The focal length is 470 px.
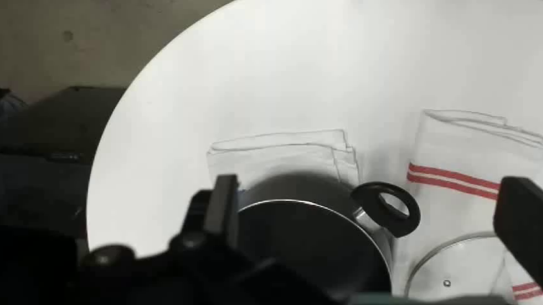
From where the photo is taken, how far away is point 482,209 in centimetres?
63.5

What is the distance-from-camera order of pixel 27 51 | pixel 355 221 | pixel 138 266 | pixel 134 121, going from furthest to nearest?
pixel 27 51
pixel 134 121
pixel 355 221
pixel 138 266

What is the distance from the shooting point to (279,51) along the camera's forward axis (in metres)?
0.622

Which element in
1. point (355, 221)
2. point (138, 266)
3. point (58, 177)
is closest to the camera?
point (138, 266)

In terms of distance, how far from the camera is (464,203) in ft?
2.088

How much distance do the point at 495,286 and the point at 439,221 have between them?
12.8 centimetres

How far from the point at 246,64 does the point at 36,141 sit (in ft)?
2.583

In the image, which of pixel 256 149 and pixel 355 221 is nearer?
pixel 355 221

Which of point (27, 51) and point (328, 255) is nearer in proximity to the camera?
point (328, 255)

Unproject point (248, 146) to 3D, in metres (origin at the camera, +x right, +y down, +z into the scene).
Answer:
(-0.033, -0.009, 0.681)

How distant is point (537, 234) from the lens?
0.137 m

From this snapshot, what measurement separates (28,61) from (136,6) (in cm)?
47.9

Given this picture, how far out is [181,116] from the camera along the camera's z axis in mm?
691

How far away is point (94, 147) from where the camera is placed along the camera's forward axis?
44.89 inches

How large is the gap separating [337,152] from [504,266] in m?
0.282

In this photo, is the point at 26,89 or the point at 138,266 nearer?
the point at 138,266

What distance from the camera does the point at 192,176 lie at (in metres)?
0.719

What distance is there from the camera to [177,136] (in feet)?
2.308

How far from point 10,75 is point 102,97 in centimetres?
44.4

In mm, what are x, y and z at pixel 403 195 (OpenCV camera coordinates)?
(146, 47, 522)

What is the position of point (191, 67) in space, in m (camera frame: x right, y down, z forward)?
(-0.112, -0.120, 0.660)

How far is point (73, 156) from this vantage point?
1.116 m

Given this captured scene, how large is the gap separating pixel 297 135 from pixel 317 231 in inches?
5.44
